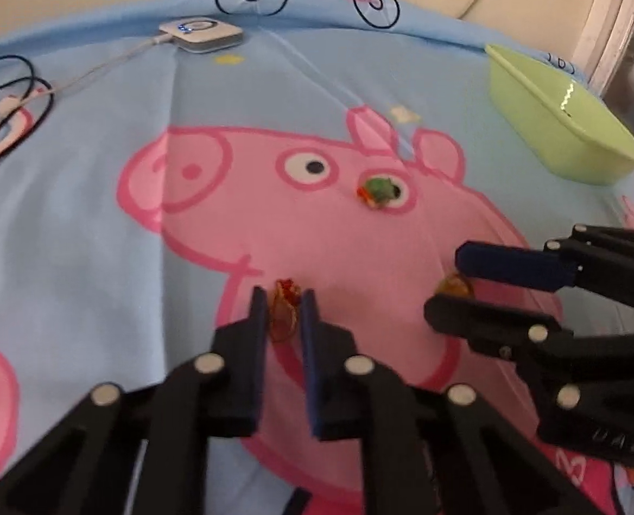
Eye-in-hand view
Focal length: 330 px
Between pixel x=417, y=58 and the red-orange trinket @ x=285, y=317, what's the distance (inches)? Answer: Measured in 3D, the distance from pixel x=417, y=58 to the red-orange trinket @ x=285, y=317 is 12.8 inches.
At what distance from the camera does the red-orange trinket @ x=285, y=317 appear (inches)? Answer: Looking through the camera, the red-orange trinket @ x=285, y=317 is about 4.9 inches away.
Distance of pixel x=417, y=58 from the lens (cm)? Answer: The z-distance from the camera to pixel x=417, y=58 is 30.9 centimeters.
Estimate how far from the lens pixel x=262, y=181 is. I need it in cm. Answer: Measured from the camera, pixel x=262, y=181 is 16.5 centimeters away.
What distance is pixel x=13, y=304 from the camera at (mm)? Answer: In camera coordinates, pixel x=13, y=304 has a depth of 100 millimeters.
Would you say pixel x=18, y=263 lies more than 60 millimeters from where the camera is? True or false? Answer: True
